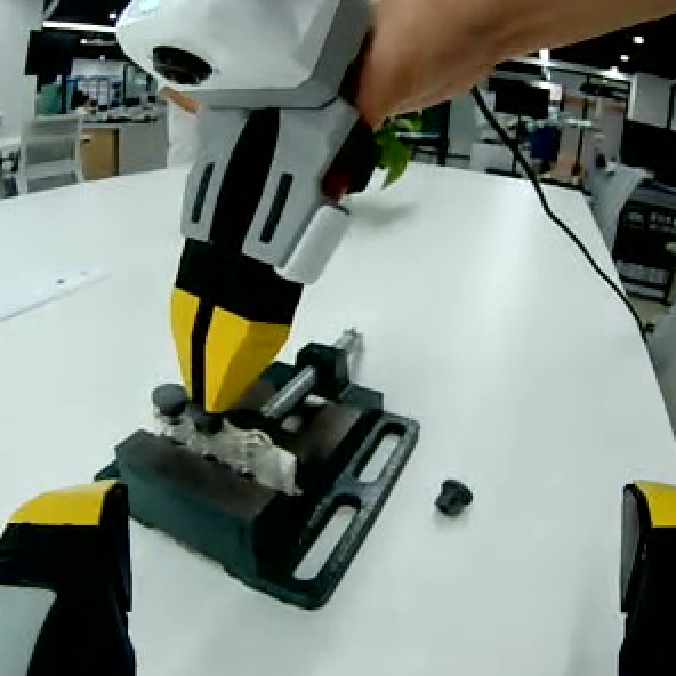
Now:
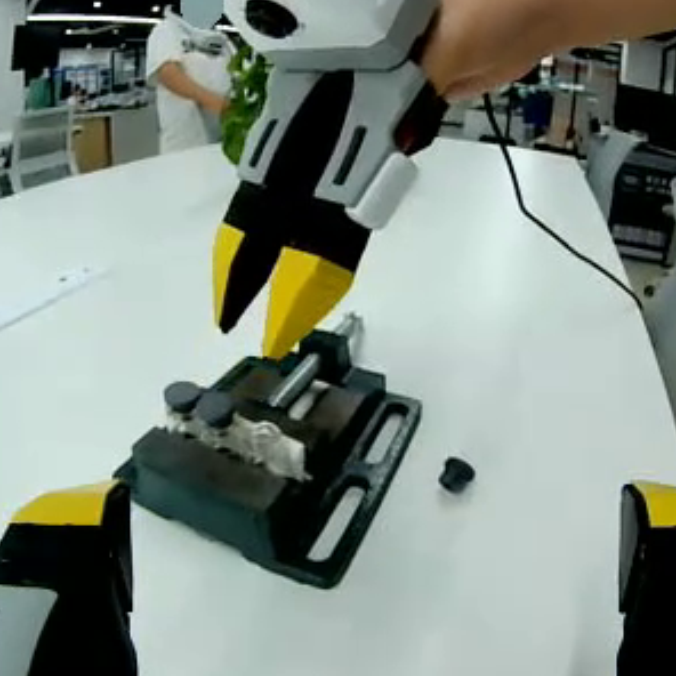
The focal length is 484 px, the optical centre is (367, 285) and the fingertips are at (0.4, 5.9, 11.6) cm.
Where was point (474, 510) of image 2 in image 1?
[470, 533]
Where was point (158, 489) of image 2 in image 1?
[142, 495]
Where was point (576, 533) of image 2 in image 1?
[572, 553]
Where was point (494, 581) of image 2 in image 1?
[489, 605]
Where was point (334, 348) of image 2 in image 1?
[332, 362]
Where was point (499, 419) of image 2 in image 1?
[497, 441]
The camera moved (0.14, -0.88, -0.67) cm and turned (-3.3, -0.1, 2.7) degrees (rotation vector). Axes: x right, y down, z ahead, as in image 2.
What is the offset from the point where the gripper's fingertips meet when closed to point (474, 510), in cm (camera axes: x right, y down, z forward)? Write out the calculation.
Match in image 1: (470, 533)
Lens distortion: too large to triangulate
Estimated depth ≈ 23.9 cm
Right of the camera ≈ 5.8 cm
Down from the camera ≈ 12.3 cm
Offset = (right, down, depth) − fingertips = (5.8, 12.3, 23.9) − (0.4, 5.9, 11.6) = (5.4, 6.4, 12.3) cm
Between the fingers? no
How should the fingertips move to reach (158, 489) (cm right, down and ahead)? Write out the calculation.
Match in image 1: (142, 495)
Lens distortion: too large to triangulate
Estimated depth ≈ 20.7 cm
Right of the camera ≈ -10.3 cm
Down from the camera ≈ 10.1 cm
Offset = (right, down, depth) − fingertips = (-10.3, 10.1, 20.7) − (0.4, 5.9, 11.6) = (-10.7, 4.2, 9.1) cm
Between the fingers? no
